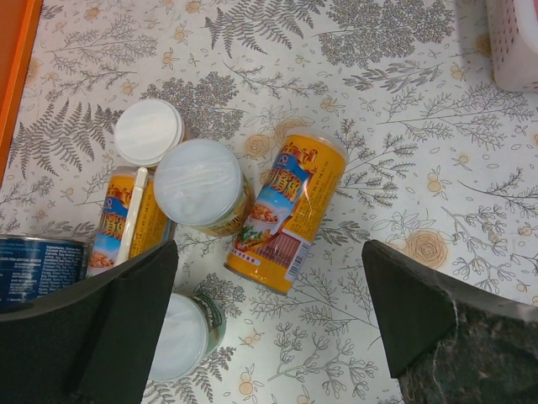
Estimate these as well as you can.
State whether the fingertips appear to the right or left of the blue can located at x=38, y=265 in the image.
right
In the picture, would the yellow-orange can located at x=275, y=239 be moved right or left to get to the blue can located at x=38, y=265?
left
